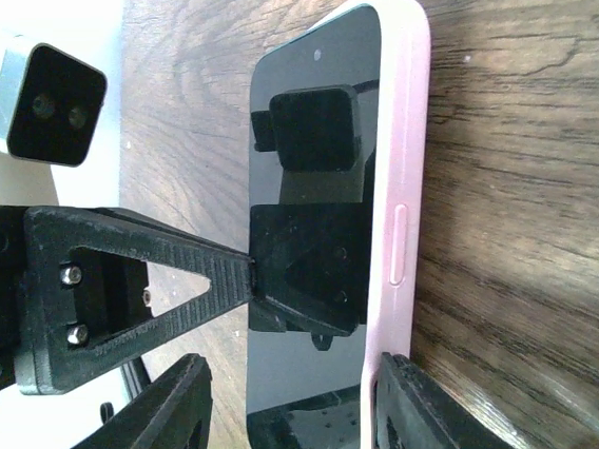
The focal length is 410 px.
Q: Report the depth value at the point at (331, 115). Spell it out.
A: eleven centimetres
Q: In this picture, how far from the camera is the point at (481, 124)? Spell it out.
A: nine centimetres
Q: Depth-wise, the point at (174, 220) or the point at (403, 332): which comes first?
A: the point at (403, 332)
Q: How long would a straight line from the point at (174, 220) to the point at (558, 329) be? Spell it out.
A: twenty-six centimetres
